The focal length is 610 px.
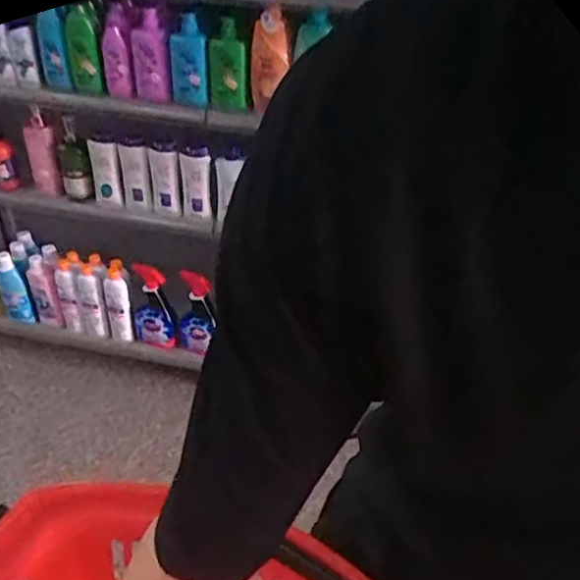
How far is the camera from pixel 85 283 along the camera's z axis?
73.36 inches

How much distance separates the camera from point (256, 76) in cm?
160.0

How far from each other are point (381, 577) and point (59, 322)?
1.760 metres

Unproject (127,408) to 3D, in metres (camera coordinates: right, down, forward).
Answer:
(-0.517, 0.377, 1.939)

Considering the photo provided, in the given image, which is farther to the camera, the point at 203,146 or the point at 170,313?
the point at 170,313

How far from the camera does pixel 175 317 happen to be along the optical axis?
202.9cm

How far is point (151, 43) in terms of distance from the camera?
67.43 inches

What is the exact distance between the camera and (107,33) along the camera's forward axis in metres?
1.974

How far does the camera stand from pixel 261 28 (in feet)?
4.868

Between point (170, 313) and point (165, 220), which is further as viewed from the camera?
point (170, 313)

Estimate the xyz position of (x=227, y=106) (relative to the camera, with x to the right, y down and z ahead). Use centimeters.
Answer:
(-16.5, -48.3, 161.2)

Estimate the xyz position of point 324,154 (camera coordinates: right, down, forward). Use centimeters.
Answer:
(1.7, -6.7, 30.5)

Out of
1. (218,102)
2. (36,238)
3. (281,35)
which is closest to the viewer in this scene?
(281,35)

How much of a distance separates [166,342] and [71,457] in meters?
0.449

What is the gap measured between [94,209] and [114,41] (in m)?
0.582

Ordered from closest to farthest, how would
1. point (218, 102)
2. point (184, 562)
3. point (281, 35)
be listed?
1. point (184, 562)
2. point (281, 35)
3. point (218, 102)

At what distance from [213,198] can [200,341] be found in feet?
1.440

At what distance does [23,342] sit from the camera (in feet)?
6.590

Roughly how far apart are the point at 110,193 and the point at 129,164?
109 millimetres

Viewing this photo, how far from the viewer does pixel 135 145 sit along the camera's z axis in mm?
1798

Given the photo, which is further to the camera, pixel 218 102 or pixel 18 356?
pixel 18 356

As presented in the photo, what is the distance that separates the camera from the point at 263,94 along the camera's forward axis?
158.0 centimetres

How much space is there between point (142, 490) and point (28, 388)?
59.72 inches
